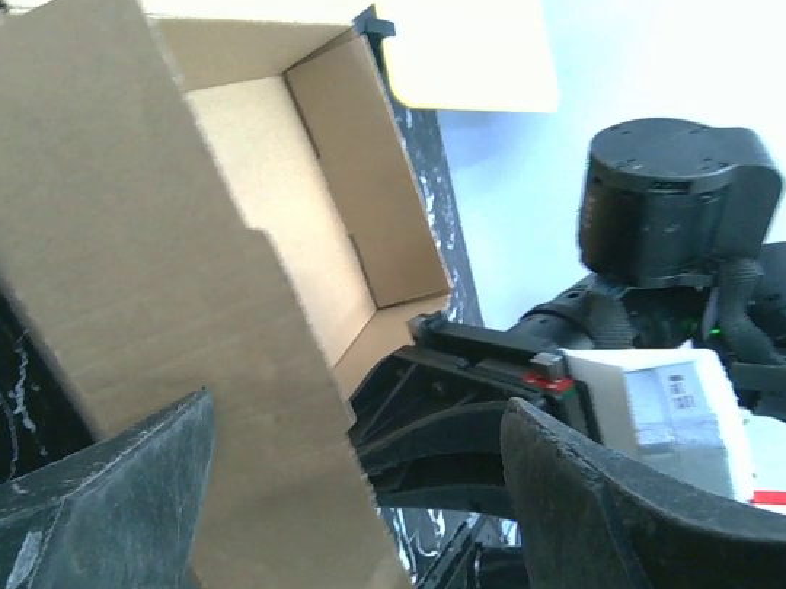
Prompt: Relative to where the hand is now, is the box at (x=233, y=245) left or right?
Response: left

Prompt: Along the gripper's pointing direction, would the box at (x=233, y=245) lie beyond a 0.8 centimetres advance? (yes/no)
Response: Yes.

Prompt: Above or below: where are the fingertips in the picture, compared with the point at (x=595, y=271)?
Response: Below.

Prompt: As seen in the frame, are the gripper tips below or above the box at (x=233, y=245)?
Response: Below.

